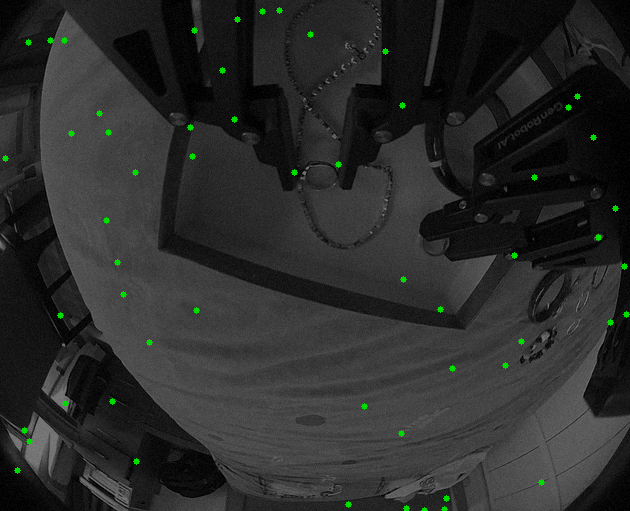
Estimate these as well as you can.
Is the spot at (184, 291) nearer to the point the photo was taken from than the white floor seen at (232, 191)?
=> No.
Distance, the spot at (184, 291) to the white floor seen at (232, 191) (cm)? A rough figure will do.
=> Straight line: 9 cm.
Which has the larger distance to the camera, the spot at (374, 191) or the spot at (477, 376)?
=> Looks like the spot at (477, 376).
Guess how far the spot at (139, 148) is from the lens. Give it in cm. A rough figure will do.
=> 11 cm.
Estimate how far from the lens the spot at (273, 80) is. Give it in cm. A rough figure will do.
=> Somewhere near 10 cm.
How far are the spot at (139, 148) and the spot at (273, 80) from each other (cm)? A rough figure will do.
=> Just about 9 cm.
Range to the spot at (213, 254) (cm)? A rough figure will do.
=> It's 12 cm away.
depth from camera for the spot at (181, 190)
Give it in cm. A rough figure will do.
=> Around 10 cm.
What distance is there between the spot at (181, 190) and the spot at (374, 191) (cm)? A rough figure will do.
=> Somewhere around 10 cm.
